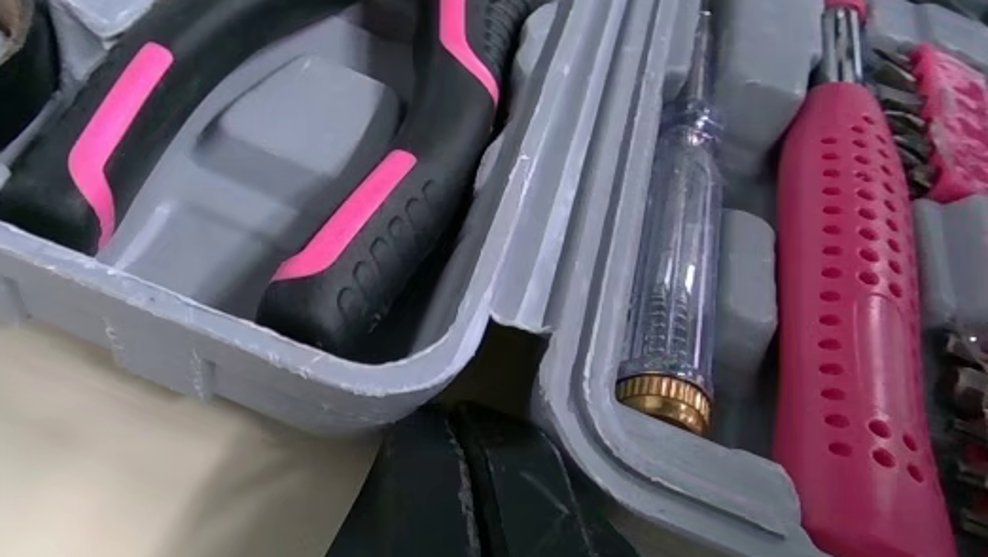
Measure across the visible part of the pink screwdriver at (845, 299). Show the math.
Real span ≈ 2.2 cm
Endpoints: (778, 309), (919, 289)
Span in the image = √((919 - 778)² + (309 - 289)²) = 142 px
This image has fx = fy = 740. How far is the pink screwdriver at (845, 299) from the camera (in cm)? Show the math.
Distance = focal length × real span / span in the image = 740 × 2.2 / 142 = 11.5 cm
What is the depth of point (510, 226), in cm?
9.6
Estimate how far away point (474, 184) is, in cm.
10.5
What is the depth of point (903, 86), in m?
0.148
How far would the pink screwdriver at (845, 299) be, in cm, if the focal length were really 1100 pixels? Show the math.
Distance = focal length × real span / span in the image = 1100 × 2.2 / 142 = 17.0 cm
